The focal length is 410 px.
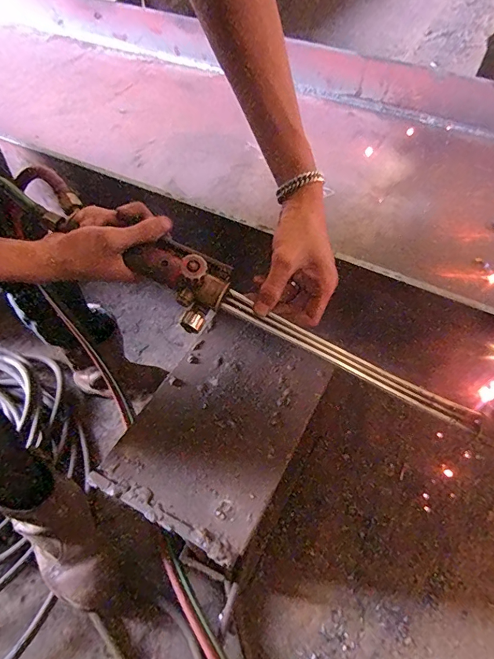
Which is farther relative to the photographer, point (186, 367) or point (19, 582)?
point (19, 582)

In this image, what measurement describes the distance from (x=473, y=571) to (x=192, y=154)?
36.02 inches

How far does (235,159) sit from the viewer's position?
28.12 inches

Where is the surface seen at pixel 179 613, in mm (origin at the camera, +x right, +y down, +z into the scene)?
(-117, 492, 714)

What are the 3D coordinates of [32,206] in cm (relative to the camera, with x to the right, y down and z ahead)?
(-22.3, -12.8, 44.1)

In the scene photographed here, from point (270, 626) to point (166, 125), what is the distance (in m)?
0.921

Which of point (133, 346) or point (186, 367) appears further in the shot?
point (133, 346)

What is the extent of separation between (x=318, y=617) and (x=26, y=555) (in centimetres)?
55.0

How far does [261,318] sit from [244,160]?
401 millimetres

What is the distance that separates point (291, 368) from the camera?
1.880 feet

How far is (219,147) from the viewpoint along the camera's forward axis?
73.7cm

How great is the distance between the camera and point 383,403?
0.936 meters

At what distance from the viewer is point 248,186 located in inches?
26.01

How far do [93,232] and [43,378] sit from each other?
70.2 centimetres

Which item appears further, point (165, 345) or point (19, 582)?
point (165, 345)

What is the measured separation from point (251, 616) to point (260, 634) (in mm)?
29

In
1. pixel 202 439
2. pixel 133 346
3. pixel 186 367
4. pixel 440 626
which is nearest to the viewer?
pixel 202 439

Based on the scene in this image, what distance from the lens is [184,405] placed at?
1.792ft

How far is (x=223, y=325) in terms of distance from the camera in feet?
2.069

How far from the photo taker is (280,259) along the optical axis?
39.5 cm

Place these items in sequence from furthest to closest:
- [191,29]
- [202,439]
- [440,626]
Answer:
[191,29] → [440,626] → [202,439]

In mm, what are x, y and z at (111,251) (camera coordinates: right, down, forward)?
(-133, -77, 410)

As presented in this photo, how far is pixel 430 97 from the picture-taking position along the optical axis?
2.394 feet
